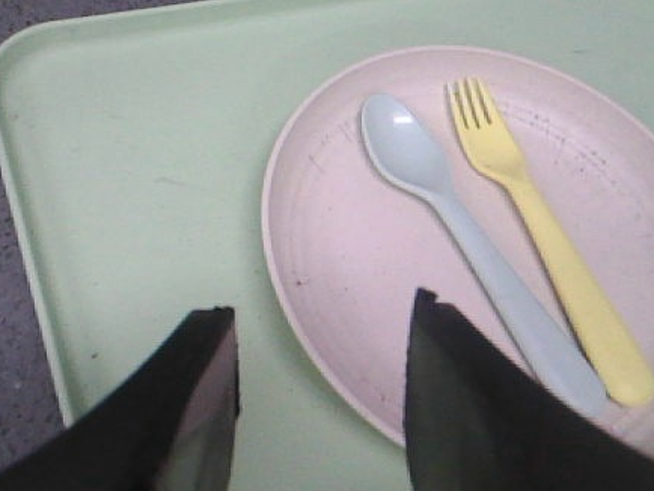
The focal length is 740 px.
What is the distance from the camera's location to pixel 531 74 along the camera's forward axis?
0.349 metres

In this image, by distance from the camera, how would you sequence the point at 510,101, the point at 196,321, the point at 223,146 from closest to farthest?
the point at 196,321
the point at 223,146
the point at 510,101

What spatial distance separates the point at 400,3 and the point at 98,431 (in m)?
0.345

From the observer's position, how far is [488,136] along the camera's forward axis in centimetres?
34.6

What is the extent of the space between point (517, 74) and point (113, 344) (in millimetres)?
219

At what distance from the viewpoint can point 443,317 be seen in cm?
11.0

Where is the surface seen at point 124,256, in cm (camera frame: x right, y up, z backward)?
(-7.9, -0.4, -28.9)

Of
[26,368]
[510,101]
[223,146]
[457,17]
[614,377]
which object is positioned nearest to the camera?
[26,368]

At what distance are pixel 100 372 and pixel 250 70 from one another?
155 mm

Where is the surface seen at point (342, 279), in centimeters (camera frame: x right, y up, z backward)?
(0.6, -1.4, -30.0)

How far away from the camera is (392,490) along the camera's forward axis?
0.271 m

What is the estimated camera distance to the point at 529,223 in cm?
32.6

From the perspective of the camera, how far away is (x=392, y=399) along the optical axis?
278 mm

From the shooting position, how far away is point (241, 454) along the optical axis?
26.6 cm

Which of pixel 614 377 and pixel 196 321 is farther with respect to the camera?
pixel 614 377

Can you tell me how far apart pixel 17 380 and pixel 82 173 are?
8.5 cm

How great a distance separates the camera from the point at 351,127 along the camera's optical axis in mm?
329

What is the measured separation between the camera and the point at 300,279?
0.952ft

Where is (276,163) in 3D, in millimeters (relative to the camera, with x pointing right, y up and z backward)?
(-20, 33, -291)

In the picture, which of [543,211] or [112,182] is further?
[543,211]

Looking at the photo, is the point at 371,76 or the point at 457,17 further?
the point at 457,17

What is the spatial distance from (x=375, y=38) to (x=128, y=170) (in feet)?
0.477

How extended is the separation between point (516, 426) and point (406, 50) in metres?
0.275
